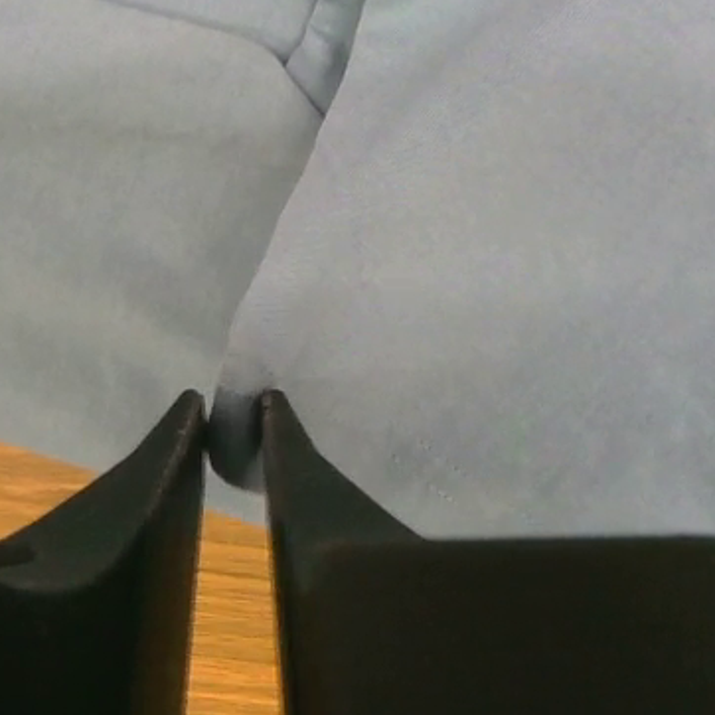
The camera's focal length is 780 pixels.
Is the cloth seen at 8,184 less than 200 millimetres away from the gripper tips or not? (Y/N)
=> Y
